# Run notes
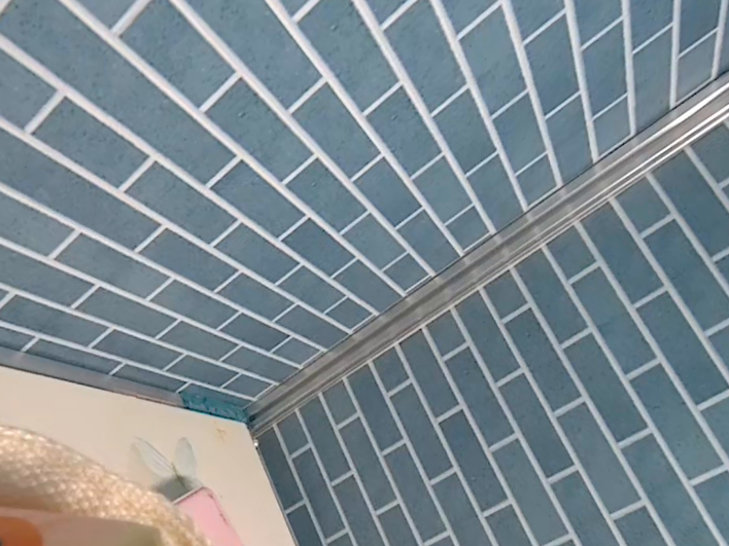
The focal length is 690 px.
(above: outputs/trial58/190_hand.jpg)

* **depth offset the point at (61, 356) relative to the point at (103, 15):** 22.2 centimeters
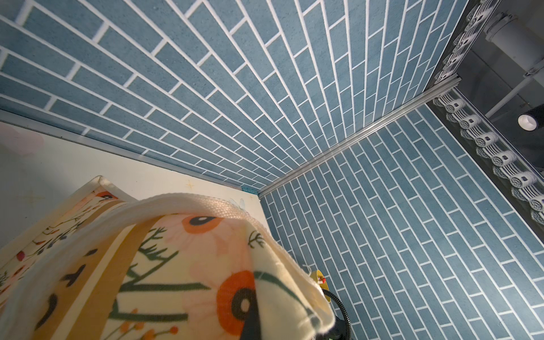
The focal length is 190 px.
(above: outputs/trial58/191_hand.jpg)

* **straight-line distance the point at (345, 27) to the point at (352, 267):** 80.2 centimeters
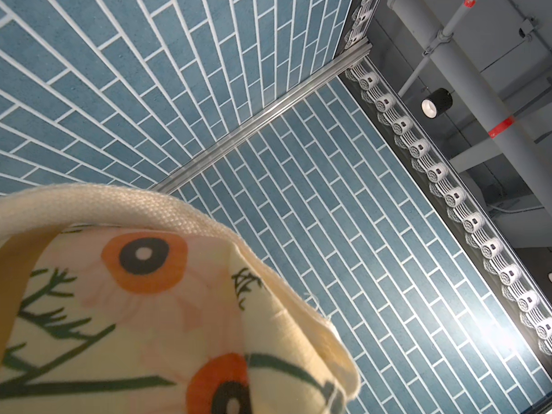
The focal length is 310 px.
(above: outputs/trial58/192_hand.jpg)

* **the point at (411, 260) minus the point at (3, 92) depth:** 45.8 centimeters
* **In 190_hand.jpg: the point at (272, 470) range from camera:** 95.3 centimeters
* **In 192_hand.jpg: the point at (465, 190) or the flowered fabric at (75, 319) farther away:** The point at (465, 190)
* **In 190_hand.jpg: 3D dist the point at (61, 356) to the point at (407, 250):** 39.5 centimeters
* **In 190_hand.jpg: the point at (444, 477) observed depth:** 87.6 centimeters
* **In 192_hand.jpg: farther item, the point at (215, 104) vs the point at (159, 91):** The point at (215, 104)
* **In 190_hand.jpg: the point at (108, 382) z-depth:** 70.0 centimeters
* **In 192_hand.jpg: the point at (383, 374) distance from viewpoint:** 78.3 centimeters
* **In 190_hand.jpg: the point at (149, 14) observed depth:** 43.6 centimeters
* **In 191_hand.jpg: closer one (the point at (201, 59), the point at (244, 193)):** The point at (201, 59)
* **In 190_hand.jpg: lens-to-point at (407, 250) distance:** 82.4 centimeters
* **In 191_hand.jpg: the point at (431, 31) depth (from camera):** 50.5 centimeters
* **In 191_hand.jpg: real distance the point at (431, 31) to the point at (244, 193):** 77.6 centimeters
